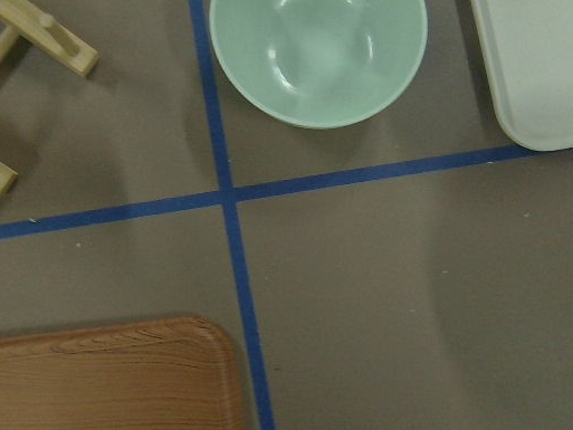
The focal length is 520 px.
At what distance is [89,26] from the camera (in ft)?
1.234

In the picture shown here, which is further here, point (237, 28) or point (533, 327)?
point (533, 327)

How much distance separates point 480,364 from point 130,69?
0.325 meters

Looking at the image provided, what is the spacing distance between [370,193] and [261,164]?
80mm

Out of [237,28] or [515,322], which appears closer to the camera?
[237,28]

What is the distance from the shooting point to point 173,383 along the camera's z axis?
0.342 metres

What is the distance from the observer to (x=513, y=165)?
37.4 cm

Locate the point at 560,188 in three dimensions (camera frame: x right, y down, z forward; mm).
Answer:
(198, -19, 373)

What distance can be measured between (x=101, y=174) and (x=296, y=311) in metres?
0.168

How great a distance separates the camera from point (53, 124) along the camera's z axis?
14.57 inches

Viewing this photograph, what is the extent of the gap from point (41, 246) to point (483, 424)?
33.1cm

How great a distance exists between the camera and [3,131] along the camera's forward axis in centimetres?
36.9

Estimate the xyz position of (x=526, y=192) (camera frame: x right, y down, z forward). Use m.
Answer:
(0.173, -0.016, 0.372)

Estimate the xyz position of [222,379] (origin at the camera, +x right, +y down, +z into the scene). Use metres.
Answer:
(-0.042, 0.109, 0.344)

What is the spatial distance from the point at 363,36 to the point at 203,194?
6.14 inches

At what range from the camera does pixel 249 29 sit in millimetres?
347

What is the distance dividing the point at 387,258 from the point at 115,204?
195 mm

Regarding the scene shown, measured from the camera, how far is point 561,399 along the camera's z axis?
0.357 meters

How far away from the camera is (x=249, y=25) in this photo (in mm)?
346

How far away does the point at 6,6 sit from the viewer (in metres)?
0.341
